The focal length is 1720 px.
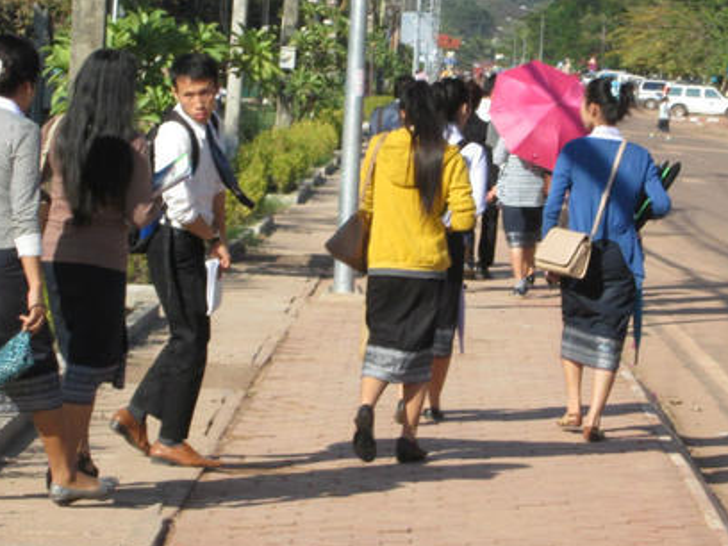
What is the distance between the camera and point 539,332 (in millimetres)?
13284

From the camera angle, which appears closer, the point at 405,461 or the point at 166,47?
the point at 405,461

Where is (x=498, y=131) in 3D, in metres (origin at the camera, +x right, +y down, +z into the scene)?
(1.18, -1.24, 14.99)

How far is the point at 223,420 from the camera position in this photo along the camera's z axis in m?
9.32

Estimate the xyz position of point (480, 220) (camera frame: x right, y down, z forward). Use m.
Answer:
(1.11, -0.50, 16.40)

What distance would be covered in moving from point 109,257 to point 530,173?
801 centimetres

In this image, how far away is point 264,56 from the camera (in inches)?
680

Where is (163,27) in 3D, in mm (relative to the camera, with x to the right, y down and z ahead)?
(-1757, -2143, 14878)

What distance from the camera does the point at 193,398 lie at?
7746mm

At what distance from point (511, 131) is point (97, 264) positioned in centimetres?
819

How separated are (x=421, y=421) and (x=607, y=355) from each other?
1.18 metres

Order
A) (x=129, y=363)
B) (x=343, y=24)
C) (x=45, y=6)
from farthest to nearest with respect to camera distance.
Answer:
(x=343, y=24) → (x=45, y=6) → (x=129, y=363)

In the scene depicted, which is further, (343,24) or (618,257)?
(343,24)

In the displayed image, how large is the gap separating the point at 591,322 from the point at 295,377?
248 cm

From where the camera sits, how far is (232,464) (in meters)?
8.13

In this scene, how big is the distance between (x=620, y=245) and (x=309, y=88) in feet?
96.3

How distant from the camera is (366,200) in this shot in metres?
8.08

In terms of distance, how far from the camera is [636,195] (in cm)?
888

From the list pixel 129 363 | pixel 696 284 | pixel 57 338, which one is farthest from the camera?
pixel 696 284

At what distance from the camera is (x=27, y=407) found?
22.1ft

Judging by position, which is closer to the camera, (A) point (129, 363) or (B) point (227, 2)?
(A) point (129, 363)

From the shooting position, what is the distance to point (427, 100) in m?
7.84

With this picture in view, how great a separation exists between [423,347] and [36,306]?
2103 mm
